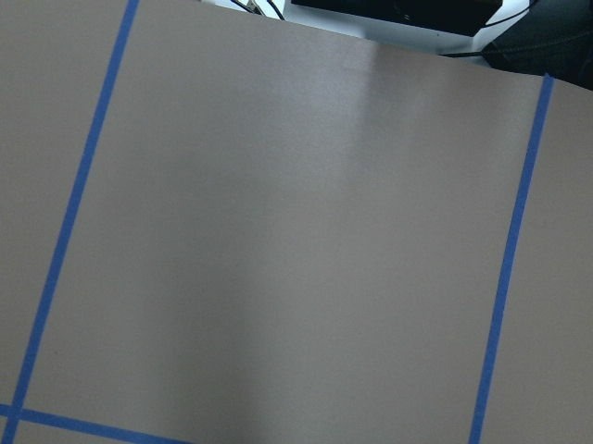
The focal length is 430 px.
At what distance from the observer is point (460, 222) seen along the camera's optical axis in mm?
394

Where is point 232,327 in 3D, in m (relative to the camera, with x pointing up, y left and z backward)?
(-0.095, 0.057, -0.379)

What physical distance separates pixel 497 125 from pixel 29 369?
474mm

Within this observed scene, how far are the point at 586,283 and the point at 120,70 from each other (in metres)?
0.471

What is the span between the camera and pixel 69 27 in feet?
1.279

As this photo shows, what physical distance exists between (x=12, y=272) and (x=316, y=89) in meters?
0.316

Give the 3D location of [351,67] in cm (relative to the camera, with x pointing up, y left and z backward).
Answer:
(14.3, -5.1, -39.8)

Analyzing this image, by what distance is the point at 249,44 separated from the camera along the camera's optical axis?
0.395 m

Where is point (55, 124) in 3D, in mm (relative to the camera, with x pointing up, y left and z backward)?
(86, 217, -383)

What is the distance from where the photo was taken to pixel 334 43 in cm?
39.8

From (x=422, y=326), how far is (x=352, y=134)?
18.6cm

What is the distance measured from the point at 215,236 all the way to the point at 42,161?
6.63 inches

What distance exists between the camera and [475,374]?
0.385m

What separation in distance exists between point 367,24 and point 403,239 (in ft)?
0.694

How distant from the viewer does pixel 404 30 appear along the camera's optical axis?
16.43 inches

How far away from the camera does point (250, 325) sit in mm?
380

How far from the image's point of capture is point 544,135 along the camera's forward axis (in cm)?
40.2

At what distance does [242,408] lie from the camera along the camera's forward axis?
1.230ft
